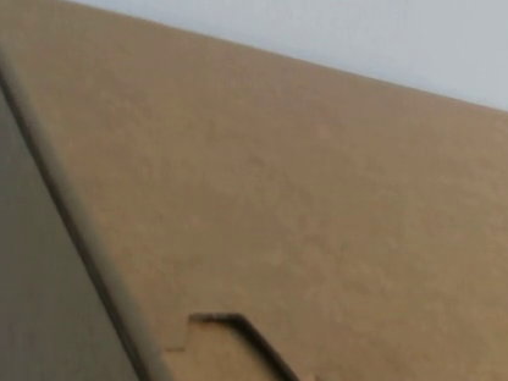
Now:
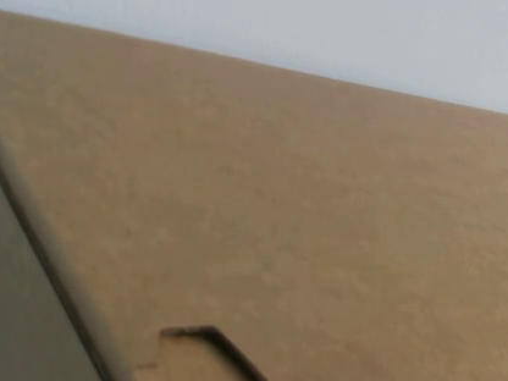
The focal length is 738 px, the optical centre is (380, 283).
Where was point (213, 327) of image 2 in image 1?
[240, 315]
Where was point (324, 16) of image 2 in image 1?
[359, 12]
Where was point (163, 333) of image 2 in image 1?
[191, 319]
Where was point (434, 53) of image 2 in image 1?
[466, 54]
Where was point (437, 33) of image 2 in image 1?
[471, 34]
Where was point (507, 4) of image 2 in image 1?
out of view
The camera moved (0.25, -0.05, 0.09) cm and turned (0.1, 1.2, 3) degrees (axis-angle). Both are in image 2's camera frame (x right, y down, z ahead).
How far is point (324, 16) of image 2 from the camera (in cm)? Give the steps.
Match in image 1: (359, 12)
Lens distortion: small
Corrected for the turn = (359, 12) rotated by (-0.1, -1.2, -3) degrees = (329, 15)
Shift in x = 329 - 324 = 5 px, too small to triangulate
Depth by eye: about 38.8 cm
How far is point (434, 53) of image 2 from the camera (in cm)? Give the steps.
Match in image 1: (466, 54)
Lens distortion: small
Corrected for the turn = (466, 54) rotated by (-0.1, -1.2, -3) degrees = (438, 52)
Shift in x = 438 - 434 = 4 px, too small to triangulate
Depth by eye: about 43.2 cm
